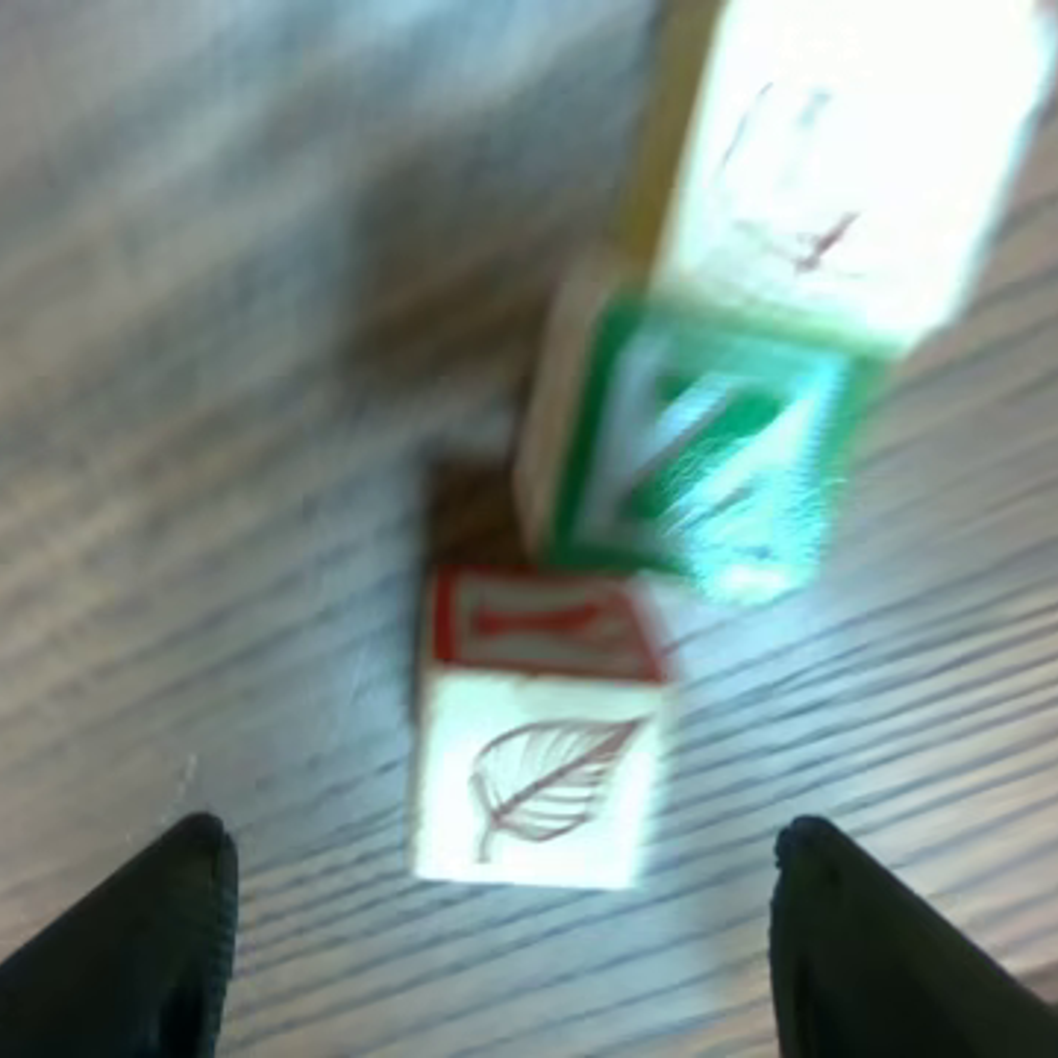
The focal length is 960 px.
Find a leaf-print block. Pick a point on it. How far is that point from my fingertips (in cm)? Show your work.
Where the fingertips would meet: pixel (484, 869), depth ≈ 9.5 cm
Leaf-print block: pixel (545, 695), depth ≈ 11.1 cm
Ahead = object depth − fingertip depth = 11.1 − 9.5 = 1.6 cm
Right of the fingertips ≈ 0.7 cm
Down from the fingertips ≈ -1.5 cm
Straight-line distance = √(ahead² + right² + down²) = √(1.6² + 0.7² + (-1.5)²) = 2.3 cm
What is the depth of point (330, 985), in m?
0.166
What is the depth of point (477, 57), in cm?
11.3
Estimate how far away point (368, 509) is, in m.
0.134
